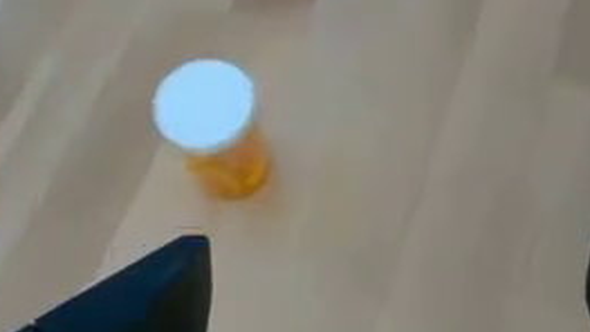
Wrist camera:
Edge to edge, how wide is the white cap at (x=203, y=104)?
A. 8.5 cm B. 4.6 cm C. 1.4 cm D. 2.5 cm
B
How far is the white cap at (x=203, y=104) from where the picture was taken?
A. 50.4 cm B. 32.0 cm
B
